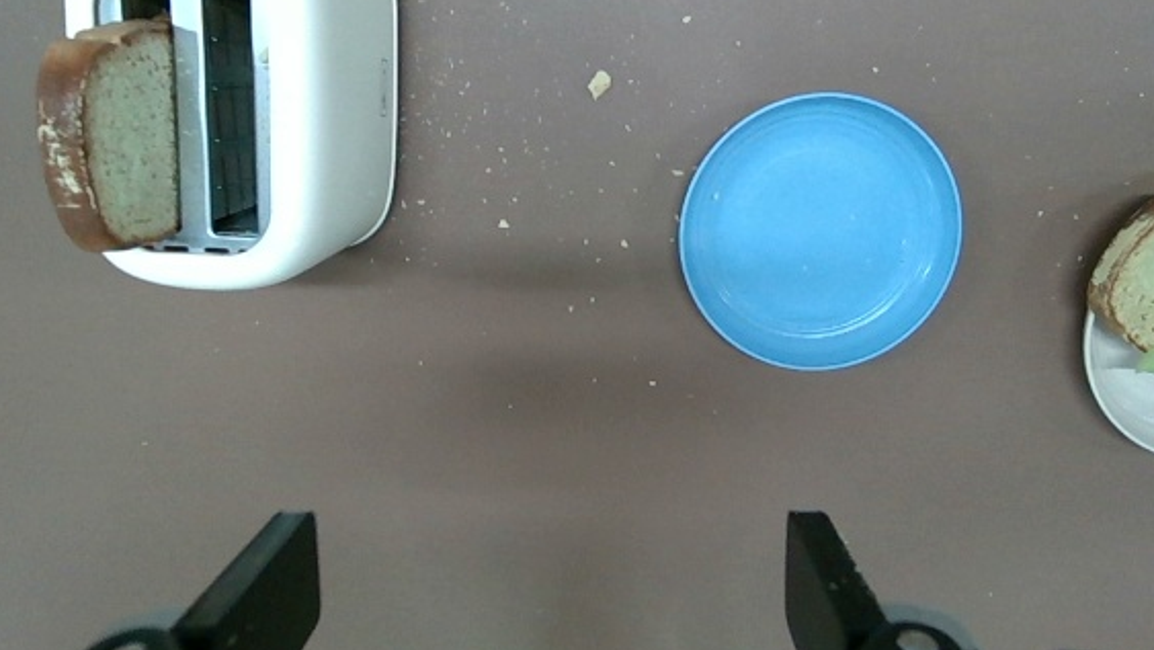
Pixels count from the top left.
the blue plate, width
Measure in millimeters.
198
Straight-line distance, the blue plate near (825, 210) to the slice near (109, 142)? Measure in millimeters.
438
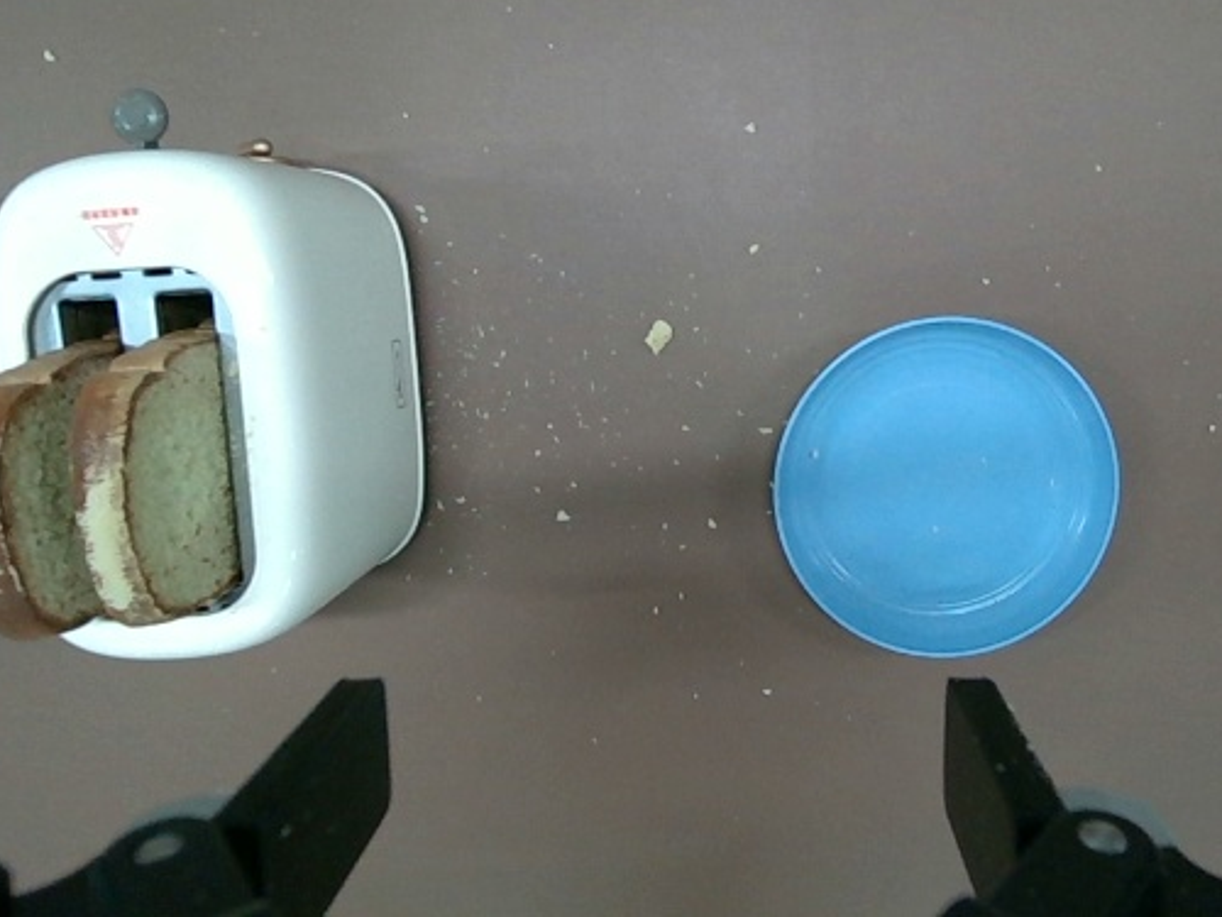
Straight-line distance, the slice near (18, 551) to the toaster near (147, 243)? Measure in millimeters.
130
